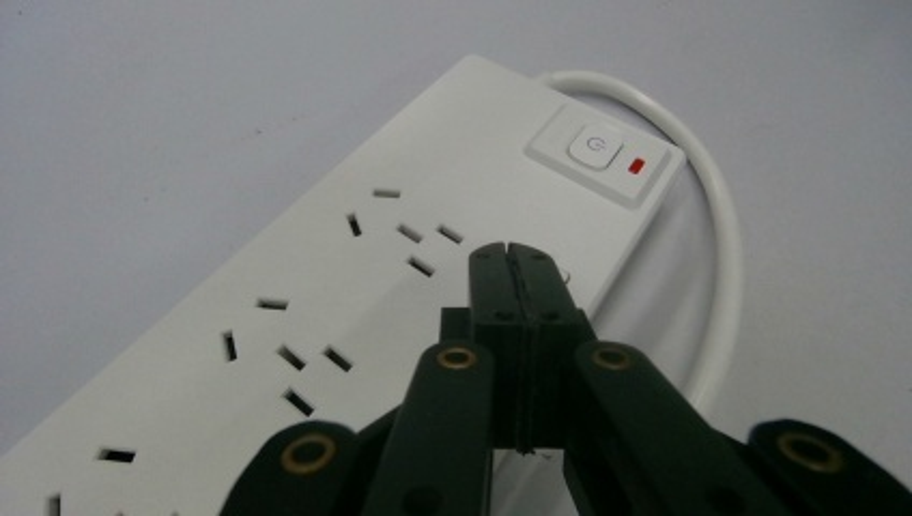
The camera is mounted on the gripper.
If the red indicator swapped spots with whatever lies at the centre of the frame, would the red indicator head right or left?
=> left
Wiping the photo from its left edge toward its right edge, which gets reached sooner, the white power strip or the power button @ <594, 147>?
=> the white power strip
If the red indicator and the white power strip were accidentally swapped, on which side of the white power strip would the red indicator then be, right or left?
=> left
